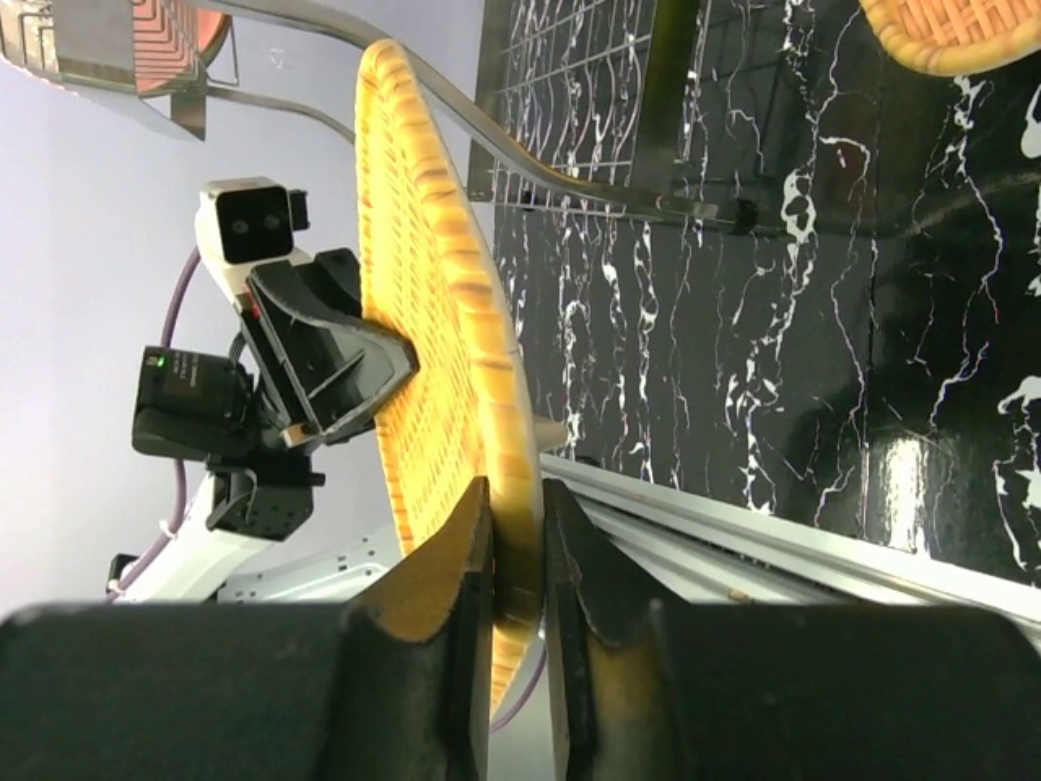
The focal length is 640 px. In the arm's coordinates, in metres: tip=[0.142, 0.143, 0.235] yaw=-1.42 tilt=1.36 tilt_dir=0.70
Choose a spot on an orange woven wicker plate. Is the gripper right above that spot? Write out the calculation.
Orange woven wicker plate: at (934, 36)
Going straight down, the gripper lands: right of the picture
Offset right in the picture ≈ -0.011 m
Offset up in the picture ≈ 0.167 m
Picture right, in the arm's axes = (cos(yaw), sin(yaw)) = (cos(-1.42), sin(-1.42)) = (0.150, -0.989)
Picture up, in the arm's axes = (-sin(yaw), cos(yaw)) = (0.989, 0.150)
Move = offset right * picture right + offset up * picture up = -0.011 * (0.150, -0.989) + 0.167 * (0.989, 0.150) = (0.164, 0.036) m
New position = tip + move = (0.142, 0.143) + (0.164, 0.036) = (0.306, 0.179) m
Distance to move = sqrt(0.164^2 + 0.036^2) = 0.168 m
Lined up (within 0.02 m)? 0.168 >= 0.02, so no
